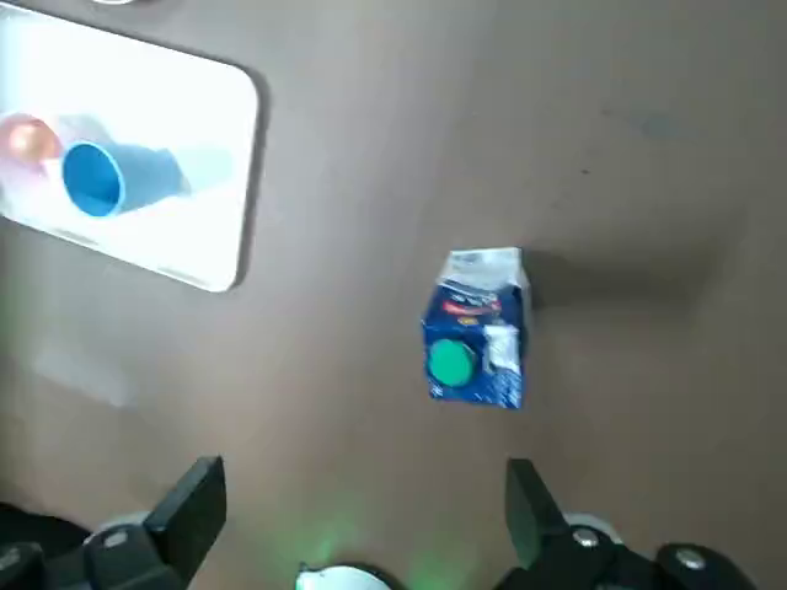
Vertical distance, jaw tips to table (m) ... 0.381
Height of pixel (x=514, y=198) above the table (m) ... 0.000
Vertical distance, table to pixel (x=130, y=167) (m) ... 0.086
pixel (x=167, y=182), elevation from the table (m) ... 0.029
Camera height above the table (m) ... 0.504
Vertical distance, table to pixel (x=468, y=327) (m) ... 0.215
